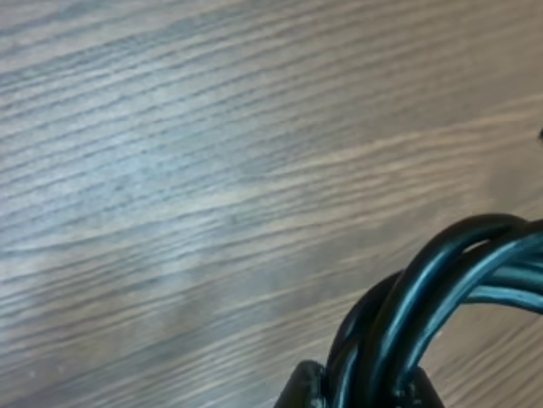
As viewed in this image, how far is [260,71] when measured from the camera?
1.109 feet

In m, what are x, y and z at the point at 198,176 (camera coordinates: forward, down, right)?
(0.322, -0.016, -0.041)

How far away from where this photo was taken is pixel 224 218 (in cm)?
32.4

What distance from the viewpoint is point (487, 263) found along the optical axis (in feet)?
0.274

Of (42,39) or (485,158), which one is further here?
(485,158)

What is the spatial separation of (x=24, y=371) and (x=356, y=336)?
0.251 meters

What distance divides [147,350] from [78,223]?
7.9 centimetres

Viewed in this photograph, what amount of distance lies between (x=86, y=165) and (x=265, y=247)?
109mm

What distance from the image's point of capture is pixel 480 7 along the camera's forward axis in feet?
1.282

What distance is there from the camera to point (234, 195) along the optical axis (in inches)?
12.85

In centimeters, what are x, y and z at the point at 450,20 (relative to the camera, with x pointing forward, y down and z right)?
(38.1, -14.0, 13.5)

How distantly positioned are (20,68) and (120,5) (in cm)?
6.4

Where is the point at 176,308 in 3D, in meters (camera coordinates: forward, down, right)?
(0.311, 0.059, -0.052)

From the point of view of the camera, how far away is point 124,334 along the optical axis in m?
0.303

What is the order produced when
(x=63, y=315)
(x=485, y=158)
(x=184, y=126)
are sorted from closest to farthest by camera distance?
(x=63, y=315) < (x=184, y=126) < (x=485, y=158)

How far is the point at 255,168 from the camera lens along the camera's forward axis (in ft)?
1.086

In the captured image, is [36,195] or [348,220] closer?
[36,195]

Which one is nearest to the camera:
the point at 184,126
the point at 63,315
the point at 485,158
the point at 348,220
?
the point at 63,315

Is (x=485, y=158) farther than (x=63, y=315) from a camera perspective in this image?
Yes

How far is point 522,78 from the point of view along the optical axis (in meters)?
0.396

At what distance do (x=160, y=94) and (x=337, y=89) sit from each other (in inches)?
4.42

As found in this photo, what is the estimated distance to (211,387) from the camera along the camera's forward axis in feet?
1.024

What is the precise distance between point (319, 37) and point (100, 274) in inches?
7.83
